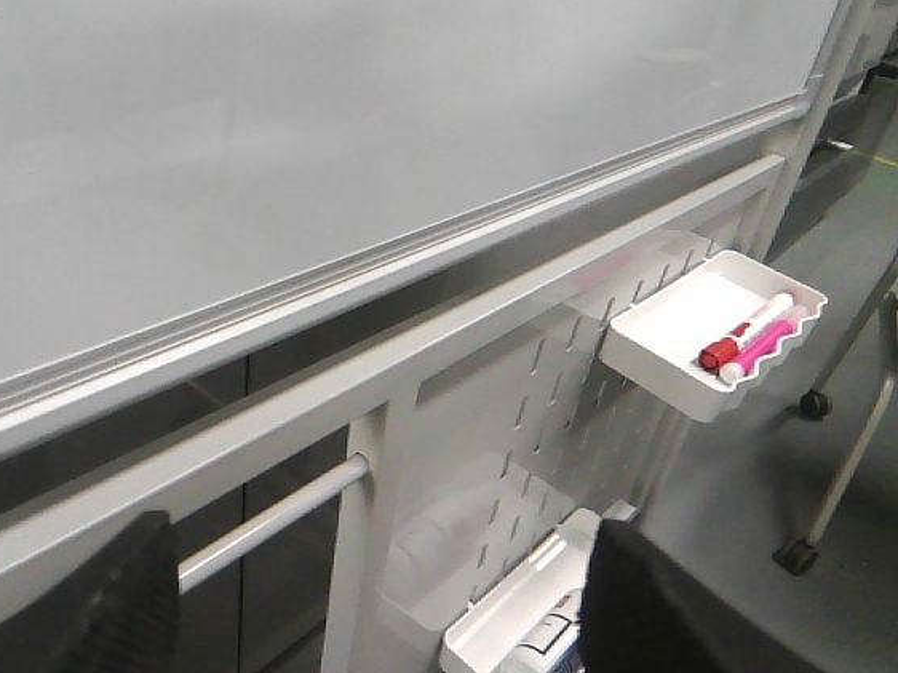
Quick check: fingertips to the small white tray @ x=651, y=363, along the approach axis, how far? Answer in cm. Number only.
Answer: 38.1
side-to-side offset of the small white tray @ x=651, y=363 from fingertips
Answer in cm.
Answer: 17.8 right
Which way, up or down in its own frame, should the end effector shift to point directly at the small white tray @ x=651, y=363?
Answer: down
